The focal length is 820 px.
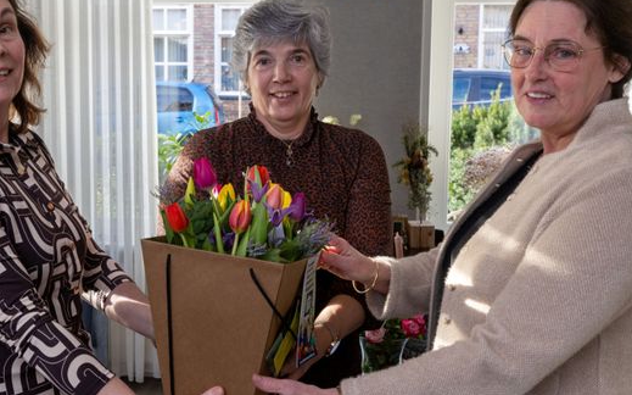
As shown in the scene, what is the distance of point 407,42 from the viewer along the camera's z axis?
12.7 ft

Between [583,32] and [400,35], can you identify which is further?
[400,35]

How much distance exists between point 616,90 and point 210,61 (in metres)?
2.96

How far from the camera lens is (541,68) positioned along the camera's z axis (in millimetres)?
1375

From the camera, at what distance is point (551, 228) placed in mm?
1254

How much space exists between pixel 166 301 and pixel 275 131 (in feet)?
2.14

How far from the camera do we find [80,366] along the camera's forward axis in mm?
1272

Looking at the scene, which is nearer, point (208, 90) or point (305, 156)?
point (305, 156)

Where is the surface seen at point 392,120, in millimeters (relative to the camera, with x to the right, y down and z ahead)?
(359, -370, 3948)

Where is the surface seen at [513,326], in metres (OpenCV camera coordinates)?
(0.28, 0.18, 1.23)

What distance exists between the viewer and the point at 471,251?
1.43 meters

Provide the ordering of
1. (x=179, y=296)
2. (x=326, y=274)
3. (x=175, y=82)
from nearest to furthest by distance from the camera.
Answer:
1. (x=179, y=296)
2. (x=326, y=274)
3. (x=175, y=82)

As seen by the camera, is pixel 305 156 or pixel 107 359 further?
pixel 107 359

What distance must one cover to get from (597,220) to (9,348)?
94 centimetres

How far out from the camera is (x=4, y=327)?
1.26m

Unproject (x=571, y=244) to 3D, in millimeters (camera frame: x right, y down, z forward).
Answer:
(362, 66, 1222)

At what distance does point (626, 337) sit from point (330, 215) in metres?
0.67

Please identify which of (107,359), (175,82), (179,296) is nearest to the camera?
(179,296)

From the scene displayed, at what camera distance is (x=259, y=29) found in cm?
174

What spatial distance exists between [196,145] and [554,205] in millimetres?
809

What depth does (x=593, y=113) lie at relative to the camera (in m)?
1.35

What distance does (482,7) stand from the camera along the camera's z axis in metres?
4.17

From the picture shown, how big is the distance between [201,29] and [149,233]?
107cm
